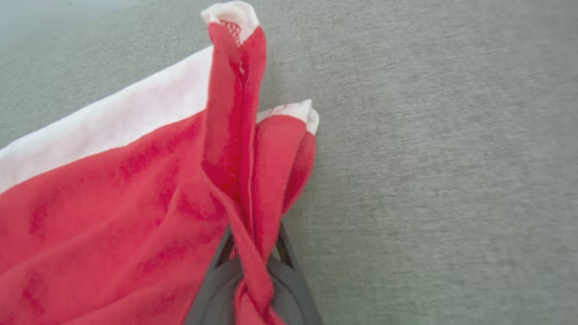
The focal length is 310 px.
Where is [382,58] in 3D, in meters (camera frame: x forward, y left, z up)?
(0.161, -0.047, 0.052)

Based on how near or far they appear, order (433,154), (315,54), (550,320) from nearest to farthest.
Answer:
(550,320) < (433,154) < (315,54)

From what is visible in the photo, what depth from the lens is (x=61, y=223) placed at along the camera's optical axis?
0.163 m

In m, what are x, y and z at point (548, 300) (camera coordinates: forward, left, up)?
(0.115, -0.094, -0.050)

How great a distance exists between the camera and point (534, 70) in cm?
15.2

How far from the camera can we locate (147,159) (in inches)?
6.80

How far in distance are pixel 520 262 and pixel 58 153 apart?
249 millimetres

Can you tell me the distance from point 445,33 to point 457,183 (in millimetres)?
78

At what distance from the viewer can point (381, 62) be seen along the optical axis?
0.161 m

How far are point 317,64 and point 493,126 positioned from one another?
86 mm

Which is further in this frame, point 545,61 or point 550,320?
point 545,61

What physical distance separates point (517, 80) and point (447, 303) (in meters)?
0.107

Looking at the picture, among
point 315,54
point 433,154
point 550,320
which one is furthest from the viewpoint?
point 315,54

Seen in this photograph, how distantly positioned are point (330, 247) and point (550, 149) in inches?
4.03

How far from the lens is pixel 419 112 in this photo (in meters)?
0.151

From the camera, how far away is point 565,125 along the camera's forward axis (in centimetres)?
14.2

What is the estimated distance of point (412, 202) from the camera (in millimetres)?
136

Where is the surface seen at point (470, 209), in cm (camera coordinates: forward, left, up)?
(13.2, -7.4, -1.9)

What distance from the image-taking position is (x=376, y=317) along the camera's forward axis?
118mm

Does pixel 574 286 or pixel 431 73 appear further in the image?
pixel 431 73

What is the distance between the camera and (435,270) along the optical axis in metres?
0.123

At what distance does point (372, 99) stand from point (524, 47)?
2.98 inches
